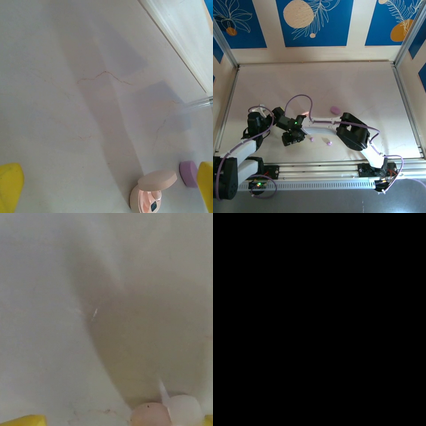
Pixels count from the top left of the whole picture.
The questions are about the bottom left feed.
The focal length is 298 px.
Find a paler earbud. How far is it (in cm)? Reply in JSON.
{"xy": [185, 415], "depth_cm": 9.7}
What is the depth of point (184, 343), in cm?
9.0
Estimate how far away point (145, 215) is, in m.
0.082
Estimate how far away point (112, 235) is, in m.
0.086
